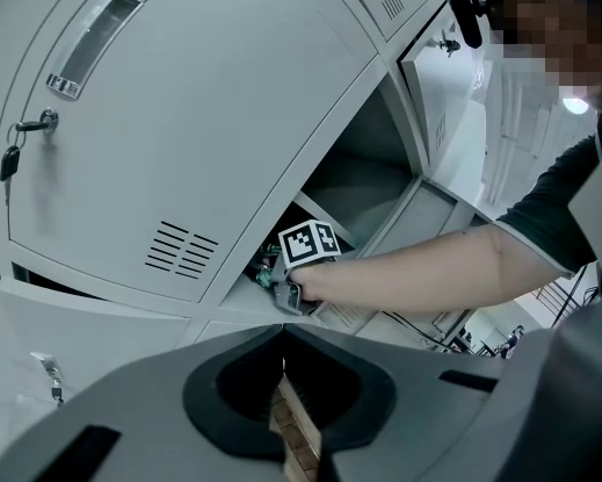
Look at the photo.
deeper object, the spot at pixel [171, 100] vs the spot at pixel [174, 253]: spot at pixel [174, 253]
true distance the spot at pixel [234, 148] to the spot at pixel [336, 193] (millimeters): 453
the spot at pixel [329, 129] camera distance (millimeters): 182
